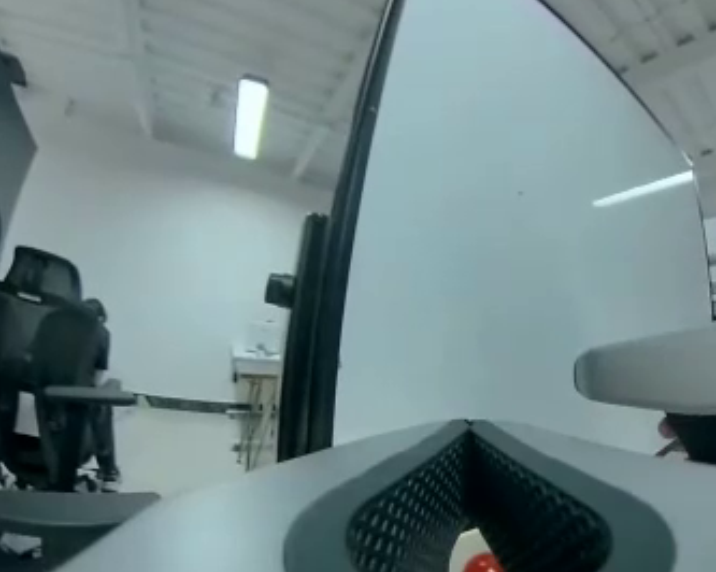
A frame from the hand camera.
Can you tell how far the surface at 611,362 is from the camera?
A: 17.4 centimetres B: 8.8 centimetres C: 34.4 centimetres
B
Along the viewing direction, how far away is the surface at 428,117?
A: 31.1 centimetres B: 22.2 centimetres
A
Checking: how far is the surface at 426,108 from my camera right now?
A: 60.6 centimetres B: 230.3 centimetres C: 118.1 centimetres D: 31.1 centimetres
D
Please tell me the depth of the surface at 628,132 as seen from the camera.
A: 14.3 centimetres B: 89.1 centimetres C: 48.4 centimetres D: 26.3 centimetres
C
